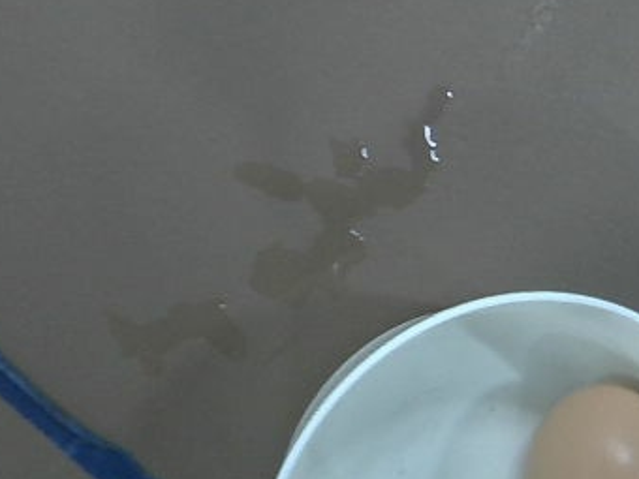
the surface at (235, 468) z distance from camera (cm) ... 23
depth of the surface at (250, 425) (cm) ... 23
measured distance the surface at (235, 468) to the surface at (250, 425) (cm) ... 1
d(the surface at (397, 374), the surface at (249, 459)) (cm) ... 4
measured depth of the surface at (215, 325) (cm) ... 22
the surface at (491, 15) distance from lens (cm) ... 23
